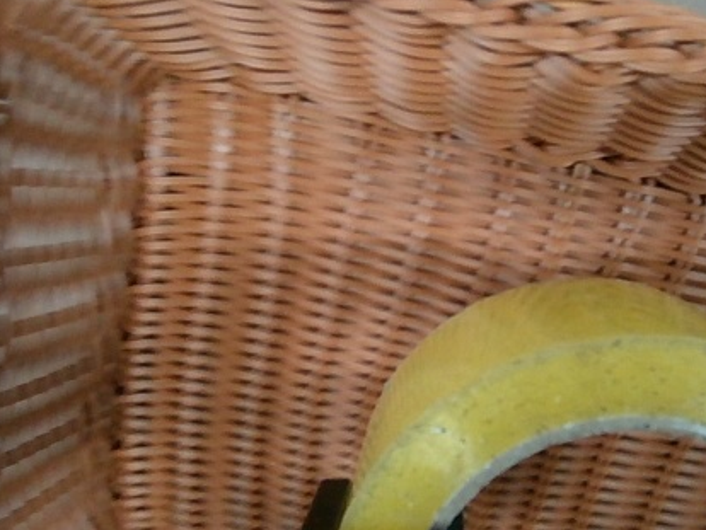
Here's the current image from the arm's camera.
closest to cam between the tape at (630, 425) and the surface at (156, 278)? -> The tape at (630, 425).
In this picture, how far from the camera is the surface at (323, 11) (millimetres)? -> Around 167 mm.
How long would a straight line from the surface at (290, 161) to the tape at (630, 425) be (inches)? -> Around 5.7 in.
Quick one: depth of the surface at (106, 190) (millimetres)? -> Around 221 mm.
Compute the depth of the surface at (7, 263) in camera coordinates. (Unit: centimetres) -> Around 19.9 cm.
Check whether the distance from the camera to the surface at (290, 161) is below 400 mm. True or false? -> True.
